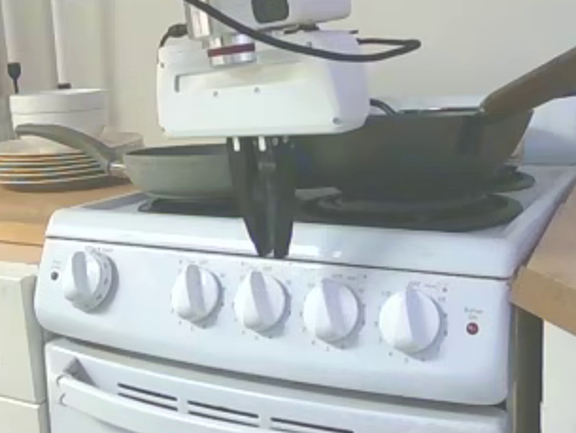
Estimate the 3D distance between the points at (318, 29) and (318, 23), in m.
0.008
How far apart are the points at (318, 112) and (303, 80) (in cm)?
2.6
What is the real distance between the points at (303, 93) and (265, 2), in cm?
6.9
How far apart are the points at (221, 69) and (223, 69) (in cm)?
0.2
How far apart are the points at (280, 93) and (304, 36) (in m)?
0.052
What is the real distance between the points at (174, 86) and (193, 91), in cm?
2.4
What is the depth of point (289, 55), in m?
0.542
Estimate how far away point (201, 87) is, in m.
0.610
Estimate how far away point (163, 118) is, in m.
0.647
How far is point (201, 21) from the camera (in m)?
0.559
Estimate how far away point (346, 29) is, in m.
0.545
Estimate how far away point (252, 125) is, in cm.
57.9
